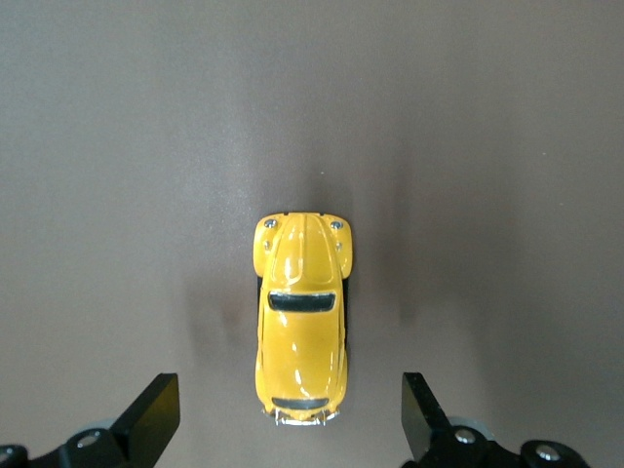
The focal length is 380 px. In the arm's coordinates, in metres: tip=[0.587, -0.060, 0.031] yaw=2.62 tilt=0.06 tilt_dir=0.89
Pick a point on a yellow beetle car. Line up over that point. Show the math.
Yellow beetle car: pixel (302, 249)
Where the gripper would land: (292, 374)
Error right in the picture ≈ 0.006 m
Error up in the picture ≈ 0.056 m
Picture right, in the arm's axes = (cos(yaw), sin(yaw)) = (cos(2.62), sin(2.62)) = (-0.867, 0.498)
Picture up, in the arm's axes = (-sin(yaw), cos(yaw)) = (-0.498, -0.867)
Move = error right × picture right + error up × picture up = 0.006 × (-0.867, 0.498) + 0.056 × (-0.498, -0.867) = (-0.033, -0.046) m
New position = tip + move = (0.587, -0.060) + (-0.033, -0.046) = (0.554, -0.106) m
Length of the move = √((-0.033)² + (-0.046)²) = 0.057 m
Lined up before moving (within 0.02 m)? 0.057 ≥ 0.02, so no
